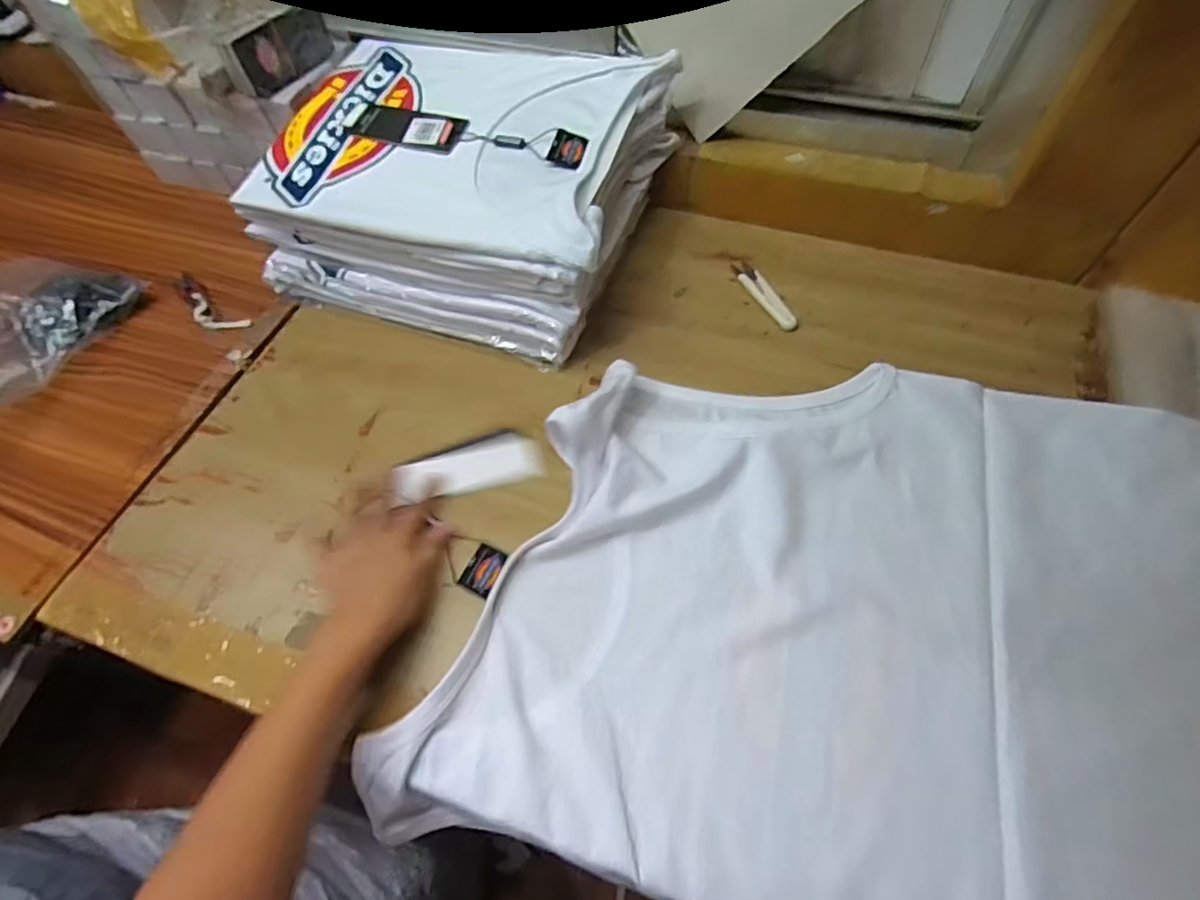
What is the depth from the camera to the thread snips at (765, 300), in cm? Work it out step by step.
Edge pixels: (734, 261), (795, 330)
Real size across the view ~ 9.4 cm
Size in pixels = sqrt((795 - 734)**2 + (330 - 261)**2) = 92 px
Focal length ~ 580 px
Depth = focal length * real size / size in pixels = 580 * 9.4 / 92 = 59.3 cm
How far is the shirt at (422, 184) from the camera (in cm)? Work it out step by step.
Edge pixels: (288, 125), (679, 139)
Real size across the view ~ 36.9 cm
Size in pixels = sqrt((679 - 288)**2 + (139 - 125)**2) = 391 px
Depth = focal length * real size / size in pixels = 580 * 36.9 / 391 = 54.7 cm
